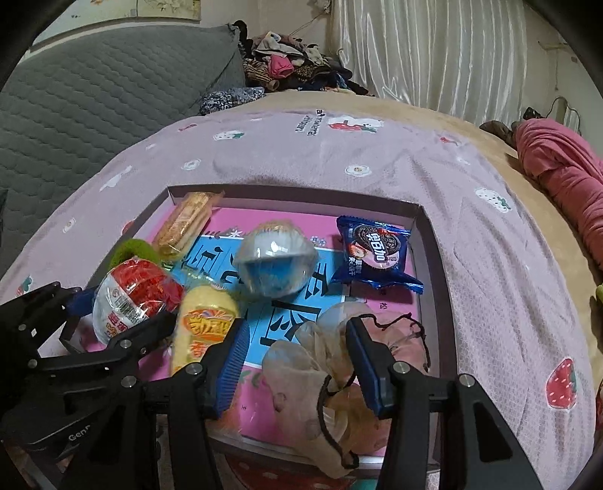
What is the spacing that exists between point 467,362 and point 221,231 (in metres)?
0.256

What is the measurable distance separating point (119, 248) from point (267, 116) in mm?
542

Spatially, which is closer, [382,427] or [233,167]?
[382,427]

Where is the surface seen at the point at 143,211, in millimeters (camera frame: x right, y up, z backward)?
(-183, 62, -222)

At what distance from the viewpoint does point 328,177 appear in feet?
0.927

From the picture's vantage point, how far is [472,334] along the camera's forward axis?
141 mm

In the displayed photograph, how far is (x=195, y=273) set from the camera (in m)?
0.196

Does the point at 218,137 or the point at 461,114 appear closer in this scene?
the point at 218,137

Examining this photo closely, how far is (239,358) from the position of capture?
96 mm

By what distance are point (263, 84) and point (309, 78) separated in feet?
1.086

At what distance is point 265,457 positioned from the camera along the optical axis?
0.085 metres

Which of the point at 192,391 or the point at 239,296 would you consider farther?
the point at 239,296

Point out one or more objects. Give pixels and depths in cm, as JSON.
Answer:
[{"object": "soft drawstring pouch", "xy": [328, 357], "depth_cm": 10.0}]

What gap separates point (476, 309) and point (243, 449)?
203mm

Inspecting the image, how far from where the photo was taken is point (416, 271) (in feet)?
0.600

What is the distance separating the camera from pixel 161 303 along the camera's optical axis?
13.7 cm

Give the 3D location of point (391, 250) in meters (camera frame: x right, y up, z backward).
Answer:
(0.071, 0.010, -0.170)

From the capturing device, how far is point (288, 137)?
40.3 cm
